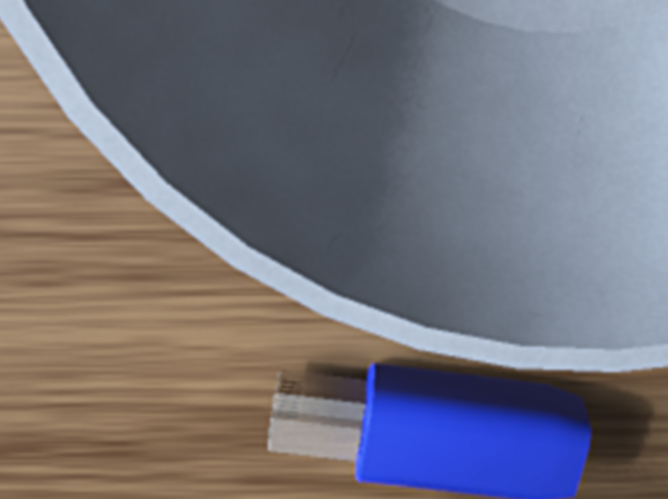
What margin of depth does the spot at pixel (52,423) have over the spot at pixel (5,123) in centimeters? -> 2.5cm
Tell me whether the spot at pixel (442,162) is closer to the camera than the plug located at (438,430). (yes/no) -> yes
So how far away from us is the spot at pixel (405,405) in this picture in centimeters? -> 14.5cm
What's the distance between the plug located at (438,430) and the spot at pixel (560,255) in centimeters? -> 4.5cm
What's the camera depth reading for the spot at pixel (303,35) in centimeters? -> 11.5cm
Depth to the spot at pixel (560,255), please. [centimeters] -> 11.2cm
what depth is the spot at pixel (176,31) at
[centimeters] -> 10.5cm
